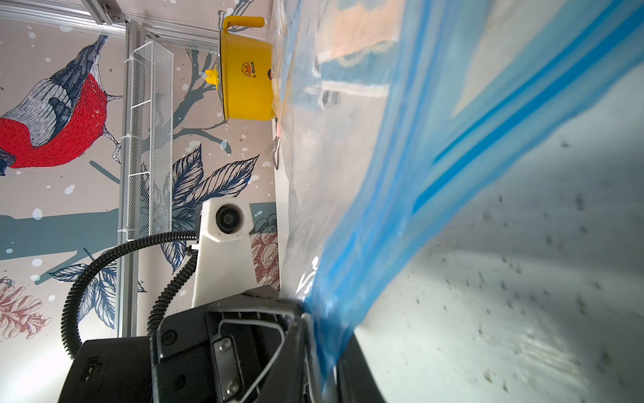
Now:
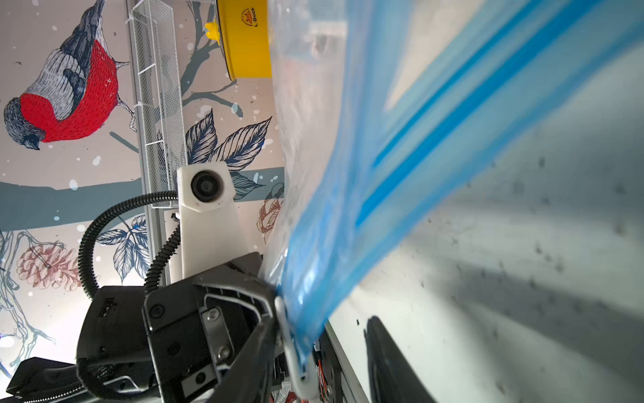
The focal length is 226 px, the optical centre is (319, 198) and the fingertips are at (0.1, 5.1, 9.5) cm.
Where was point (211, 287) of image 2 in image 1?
[229, 312]
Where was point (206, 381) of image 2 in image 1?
out of view
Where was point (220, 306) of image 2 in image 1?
[233, 334]
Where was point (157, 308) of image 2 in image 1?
[169, 334]
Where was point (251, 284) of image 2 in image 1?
[274, 303]
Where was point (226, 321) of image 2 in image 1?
[238, 351]
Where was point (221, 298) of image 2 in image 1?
[238, 322]
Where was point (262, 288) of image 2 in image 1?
[287, 305]
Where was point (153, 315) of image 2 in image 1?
[165, 341]
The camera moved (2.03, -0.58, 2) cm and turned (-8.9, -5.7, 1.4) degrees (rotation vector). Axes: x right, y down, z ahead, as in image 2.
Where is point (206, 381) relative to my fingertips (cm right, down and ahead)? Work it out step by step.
Same point in image 1: out of view, so can't triangulate
Depth ≈ 14.2 cm
Right of the camera ≈ -7.1 cm
Down from the camera ≈ 10.7 cm
From the fingertips = (right, down, depth) − fingertips = (-7.1, 10.7, 14.2) − (0.1, 5.1, 9.5) = (-7.2, 5.6, 4.7) cm
Between the fingers? no
